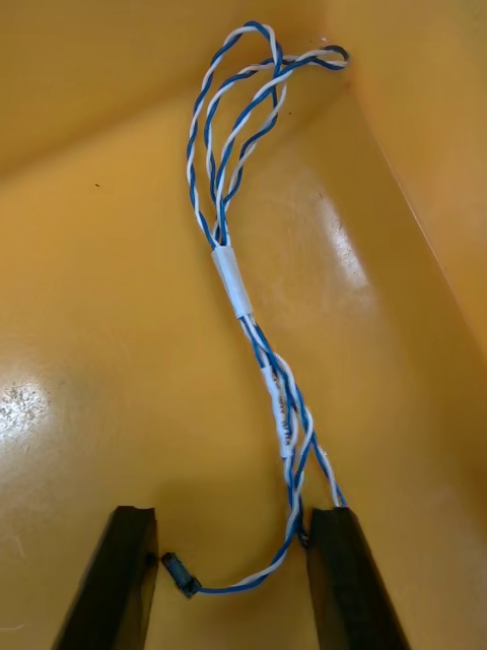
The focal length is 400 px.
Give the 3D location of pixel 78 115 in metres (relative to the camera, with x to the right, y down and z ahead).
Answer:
(-0.043, -0.058, 0.110)

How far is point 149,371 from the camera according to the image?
113 millimetres

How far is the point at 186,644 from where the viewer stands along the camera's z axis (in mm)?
108

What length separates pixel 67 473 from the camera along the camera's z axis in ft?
0.367

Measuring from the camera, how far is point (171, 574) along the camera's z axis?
0.106 m

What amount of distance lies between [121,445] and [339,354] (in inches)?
2.60

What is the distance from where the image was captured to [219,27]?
0.104m

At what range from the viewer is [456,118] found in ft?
0.293

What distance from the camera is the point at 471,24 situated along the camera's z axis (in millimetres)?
78

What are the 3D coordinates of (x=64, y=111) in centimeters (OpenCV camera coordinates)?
(-4.6, -5.8, 10.8)

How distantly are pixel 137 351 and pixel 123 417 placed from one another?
0.74 inches

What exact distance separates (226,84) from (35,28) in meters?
0.050

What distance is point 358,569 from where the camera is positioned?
8.0 cm

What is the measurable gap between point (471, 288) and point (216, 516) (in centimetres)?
9.3

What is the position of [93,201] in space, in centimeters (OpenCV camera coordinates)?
(-4.1, -3.6, 11.7)

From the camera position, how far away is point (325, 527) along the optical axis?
0.091 m

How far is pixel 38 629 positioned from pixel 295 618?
71 mm

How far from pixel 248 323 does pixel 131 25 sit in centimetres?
7.8
